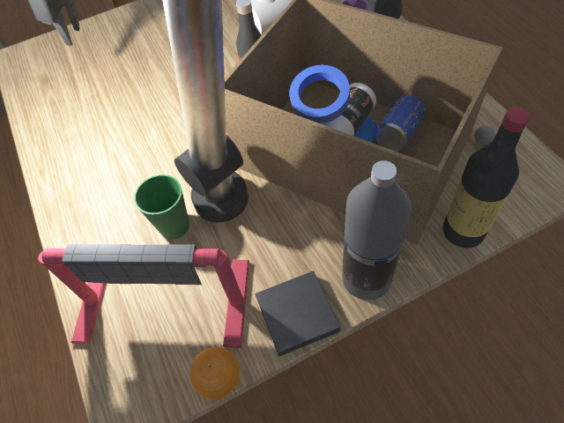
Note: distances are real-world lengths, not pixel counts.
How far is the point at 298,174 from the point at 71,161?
0.516 m

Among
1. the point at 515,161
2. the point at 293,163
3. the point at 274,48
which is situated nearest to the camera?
the point at 515,161

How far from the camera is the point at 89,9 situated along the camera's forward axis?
2509mm

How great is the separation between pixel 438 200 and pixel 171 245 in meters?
0.520

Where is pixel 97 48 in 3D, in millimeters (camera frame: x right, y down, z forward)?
(-484, -426, 1266)

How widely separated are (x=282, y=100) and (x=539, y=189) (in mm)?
555

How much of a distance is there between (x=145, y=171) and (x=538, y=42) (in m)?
1.891

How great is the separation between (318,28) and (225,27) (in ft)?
1.208

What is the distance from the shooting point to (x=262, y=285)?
2.842 ft

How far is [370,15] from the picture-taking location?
2.988 ft

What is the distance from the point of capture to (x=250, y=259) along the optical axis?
2.939 ft

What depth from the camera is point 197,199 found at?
3.070 feet

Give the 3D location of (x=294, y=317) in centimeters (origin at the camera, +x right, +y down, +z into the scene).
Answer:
(2.1, 17.7, 80.6)

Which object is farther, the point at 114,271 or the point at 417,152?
the point at 417,152

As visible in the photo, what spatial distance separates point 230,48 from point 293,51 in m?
0.262

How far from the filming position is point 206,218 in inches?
36.97

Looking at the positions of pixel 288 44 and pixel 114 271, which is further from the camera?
pixel 288 44

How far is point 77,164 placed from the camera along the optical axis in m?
1.055

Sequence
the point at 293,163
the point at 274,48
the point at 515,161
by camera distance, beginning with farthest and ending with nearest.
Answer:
the point at 274,48 → the point at 293,163 → the point at 515,161

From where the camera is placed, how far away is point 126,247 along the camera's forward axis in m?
0.710

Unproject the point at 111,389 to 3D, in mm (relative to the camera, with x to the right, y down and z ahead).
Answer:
(-278, 291, 787)

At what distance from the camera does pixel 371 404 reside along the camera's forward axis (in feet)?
4.489

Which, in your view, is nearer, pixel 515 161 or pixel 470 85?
pixel 515 161
